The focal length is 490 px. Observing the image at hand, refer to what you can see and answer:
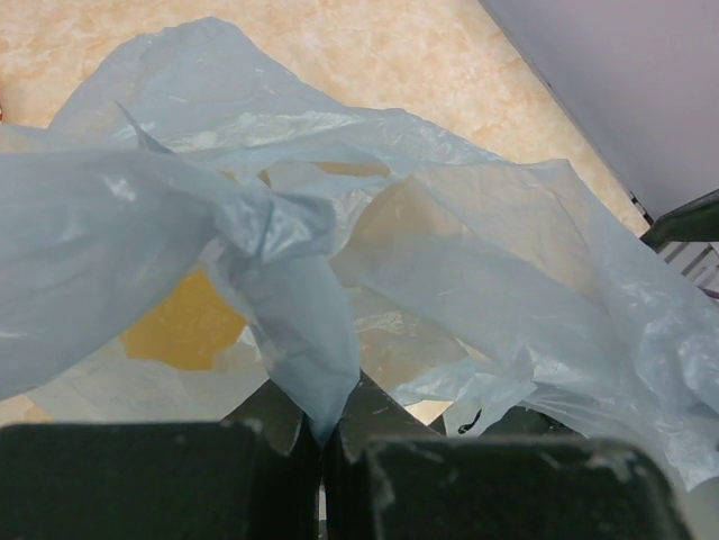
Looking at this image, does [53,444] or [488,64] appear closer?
[53,444]

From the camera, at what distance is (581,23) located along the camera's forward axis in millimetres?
732

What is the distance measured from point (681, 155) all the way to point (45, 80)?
2.766 ft

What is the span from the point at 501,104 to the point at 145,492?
0.773m

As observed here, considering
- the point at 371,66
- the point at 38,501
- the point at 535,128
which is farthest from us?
the point at 535,128

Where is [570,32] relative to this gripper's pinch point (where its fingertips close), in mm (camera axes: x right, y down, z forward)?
(326, -377, 600)

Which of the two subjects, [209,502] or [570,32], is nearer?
[209,502]

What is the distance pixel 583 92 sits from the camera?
785 millimetres

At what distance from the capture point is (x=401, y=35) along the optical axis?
0.698 meters

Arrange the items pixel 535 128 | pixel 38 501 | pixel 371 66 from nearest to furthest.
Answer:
pixel 38 501 < pixel 371 66 < pixel 535 128

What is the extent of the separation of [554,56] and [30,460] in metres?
0.895

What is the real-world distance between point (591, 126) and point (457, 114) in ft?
0.796

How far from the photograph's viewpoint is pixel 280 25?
24.99 inches

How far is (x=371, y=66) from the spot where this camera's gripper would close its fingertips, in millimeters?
596

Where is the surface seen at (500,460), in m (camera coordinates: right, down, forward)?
(0.009, 0.013, 0.033)

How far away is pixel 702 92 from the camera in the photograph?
66.7 centimetres

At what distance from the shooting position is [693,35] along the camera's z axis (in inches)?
25.21

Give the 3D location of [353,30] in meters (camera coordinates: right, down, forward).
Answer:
(-0.010, -0.332, 0.672)

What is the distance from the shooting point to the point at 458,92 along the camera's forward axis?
2.310ft

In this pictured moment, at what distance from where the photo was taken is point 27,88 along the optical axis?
19.83 inches

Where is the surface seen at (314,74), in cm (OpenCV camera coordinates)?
(-6.1, -25.5, 63.2)

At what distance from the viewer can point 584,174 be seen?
739mm

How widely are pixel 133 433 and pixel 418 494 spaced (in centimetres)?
2.0

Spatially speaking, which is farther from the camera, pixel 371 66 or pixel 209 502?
pixel 371 66

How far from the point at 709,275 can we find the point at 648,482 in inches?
34.62

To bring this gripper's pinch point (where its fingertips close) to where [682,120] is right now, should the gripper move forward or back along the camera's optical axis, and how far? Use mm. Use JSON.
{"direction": "forward", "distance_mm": 555}
